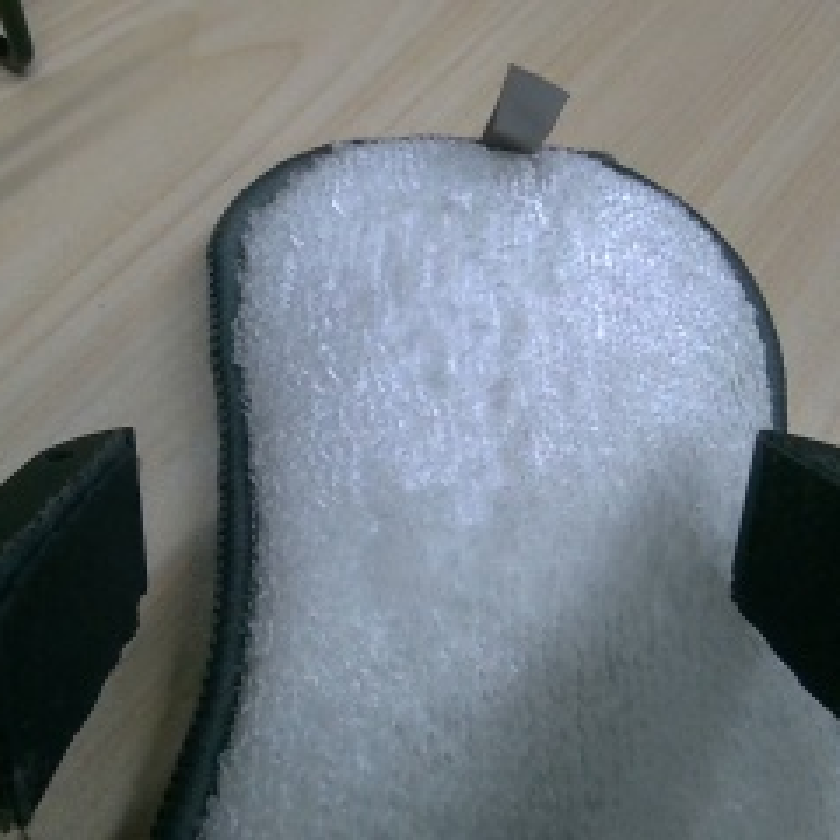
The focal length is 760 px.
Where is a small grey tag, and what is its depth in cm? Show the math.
Position in the image: (526, 106)
Edge pixels: (498, 104), (550, 125)
Apparent span = √((550 - 498)² + (125 - 104)²) = 56 px
Real span ≈ 1.0 cm
Distance from the camera = focal length × real span / apparent span = 760 × 1.0 / 56 = 13.6 cm
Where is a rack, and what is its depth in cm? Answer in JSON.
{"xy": [12, 50], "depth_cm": 14.3}
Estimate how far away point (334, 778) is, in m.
0.083
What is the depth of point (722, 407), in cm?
11.2
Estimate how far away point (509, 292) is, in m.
0.115
